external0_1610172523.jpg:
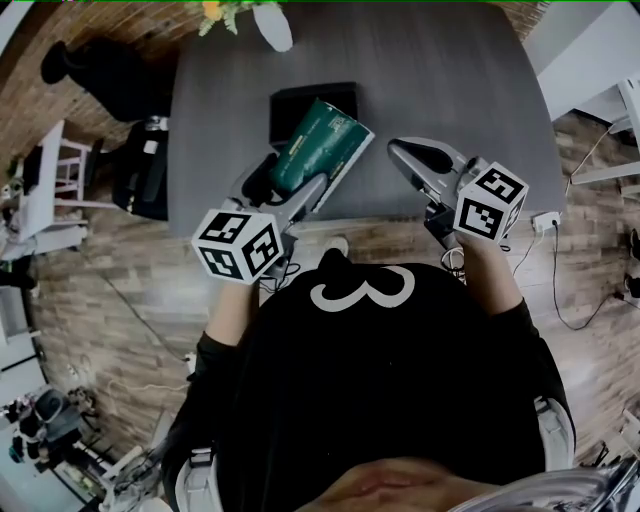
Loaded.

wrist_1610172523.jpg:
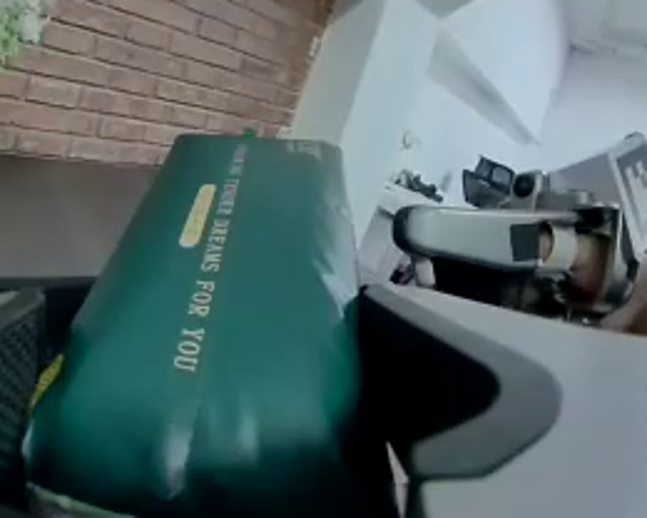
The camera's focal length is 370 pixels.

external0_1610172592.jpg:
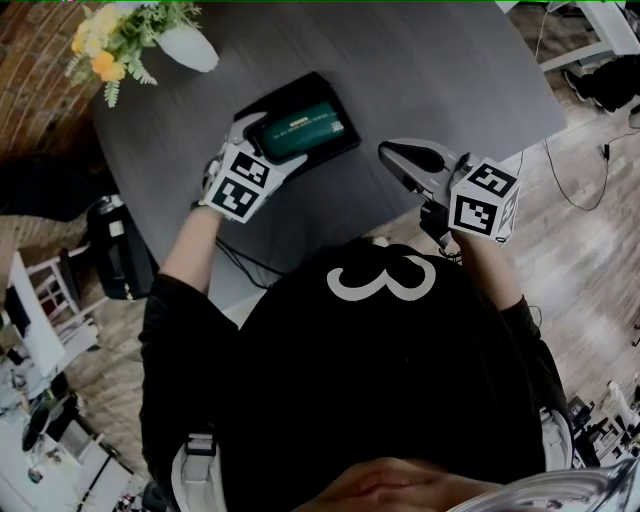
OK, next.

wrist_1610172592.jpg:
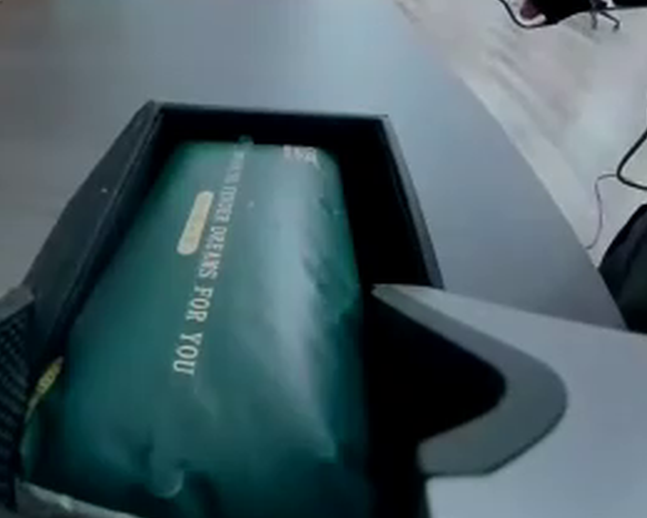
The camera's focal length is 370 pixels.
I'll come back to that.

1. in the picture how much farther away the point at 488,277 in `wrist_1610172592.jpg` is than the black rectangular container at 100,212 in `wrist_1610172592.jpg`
133mm
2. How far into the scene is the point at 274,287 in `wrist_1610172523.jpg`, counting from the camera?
99mm
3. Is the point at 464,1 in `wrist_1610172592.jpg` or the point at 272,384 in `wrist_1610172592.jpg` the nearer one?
The point at 272,384 in `wrist_1610172592.jpg`
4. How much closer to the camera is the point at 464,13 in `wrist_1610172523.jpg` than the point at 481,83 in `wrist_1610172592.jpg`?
434mm
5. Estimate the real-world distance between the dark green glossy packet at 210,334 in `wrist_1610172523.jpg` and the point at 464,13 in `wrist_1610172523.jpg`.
1866mm
